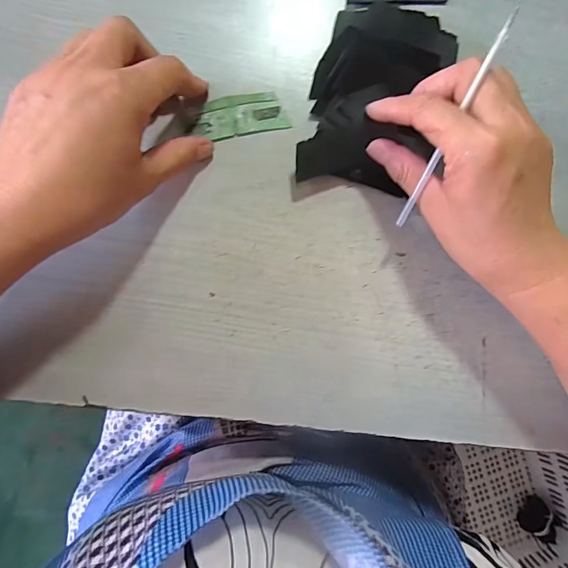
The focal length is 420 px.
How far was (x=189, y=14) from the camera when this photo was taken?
280 mm

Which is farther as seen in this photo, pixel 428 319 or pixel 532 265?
pixel 428 319

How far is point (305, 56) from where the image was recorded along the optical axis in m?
0.285

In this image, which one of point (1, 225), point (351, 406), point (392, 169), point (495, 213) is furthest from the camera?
point (351, 406)

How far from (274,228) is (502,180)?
14.1 centimetres

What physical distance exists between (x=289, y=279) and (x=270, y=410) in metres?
0.088

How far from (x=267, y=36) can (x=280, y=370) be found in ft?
0.760

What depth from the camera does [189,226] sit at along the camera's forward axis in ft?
0.914

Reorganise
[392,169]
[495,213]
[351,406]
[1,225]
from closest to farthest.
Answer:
1. [1,225]
2. [495,213]
3. [392,169]
4. [351,406]

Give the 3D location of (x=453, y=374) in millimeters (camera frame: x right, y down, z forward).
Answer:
(119, 63, 293)

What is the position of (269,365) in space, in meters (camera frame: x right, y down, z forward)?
(-0.010, 0.054, 0.282)

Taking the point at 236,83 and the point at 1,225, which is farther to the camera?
the point at 236,83

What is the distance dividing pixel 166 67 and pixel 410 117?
14.0 centimetres

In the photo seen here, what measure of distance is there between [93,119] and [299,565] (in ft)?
0.782

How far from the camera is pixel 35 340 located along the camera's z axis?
279mm

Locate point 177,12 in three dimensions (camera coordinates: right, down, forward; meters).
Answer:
(-0.073, -0.187, 0.280)

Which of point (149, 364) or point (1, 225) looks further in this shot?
point (149, 364)

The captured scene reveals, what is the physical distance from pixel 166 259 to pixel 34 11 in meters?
0.185

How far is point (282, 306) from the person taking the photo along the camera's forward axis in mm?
283

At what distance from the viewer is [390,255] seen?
0.290m

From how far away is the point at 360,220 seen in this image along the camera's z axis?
11.33 inches

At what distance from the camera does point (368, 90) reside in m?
0.271

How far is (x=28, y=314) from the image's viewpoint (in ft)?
0.913
